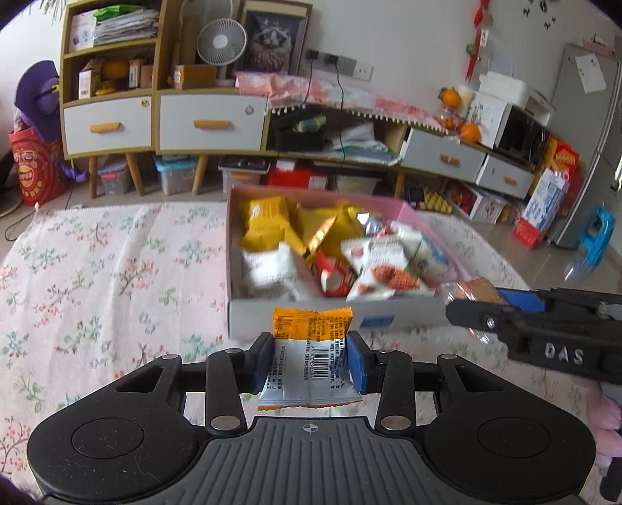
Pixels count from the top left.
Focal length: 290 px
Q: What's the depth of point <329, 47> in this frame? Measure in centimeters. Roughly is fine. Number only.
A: 97
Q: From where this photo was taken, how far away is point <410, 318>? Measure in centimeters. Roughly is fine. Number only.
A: 26
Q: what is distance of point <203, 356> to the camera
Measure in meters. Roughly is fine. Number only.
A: 0.21
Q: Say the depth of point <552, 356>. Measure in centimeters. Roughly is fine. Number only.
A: 10
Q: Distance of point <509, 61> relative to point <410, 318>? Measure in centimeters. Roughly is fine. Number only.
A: 185
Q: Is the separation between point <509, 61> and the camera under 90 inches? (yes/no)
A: yes
